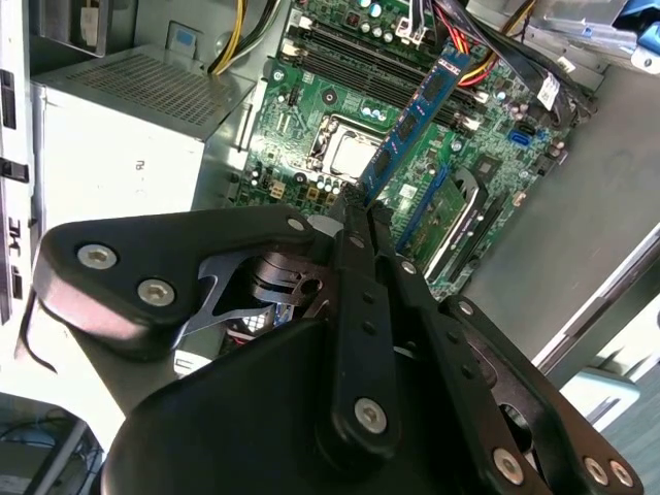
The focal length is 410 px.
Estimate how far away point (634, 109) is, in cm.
28.0
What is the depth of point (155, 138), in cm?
20.1
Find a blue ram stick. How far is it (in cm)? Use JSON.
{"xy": [443, 77], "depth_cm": 15.6}
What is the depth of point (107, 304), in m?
0.068
